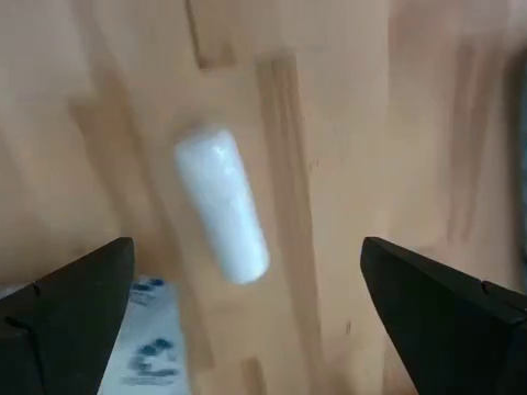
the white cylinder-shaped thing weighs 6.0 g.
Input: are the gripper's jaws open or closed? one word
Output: open
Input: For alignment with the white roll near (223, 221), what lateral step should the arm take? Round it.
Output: Left 1cm.
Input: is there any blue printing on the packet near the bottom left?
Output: yes, the packet has blue printing on it.
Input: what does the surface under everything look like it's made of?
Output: it looks like it's made of wood.
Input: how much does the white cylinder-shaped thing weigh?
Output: it weighs 6.0 g.
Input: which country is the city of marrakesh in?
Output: morocco
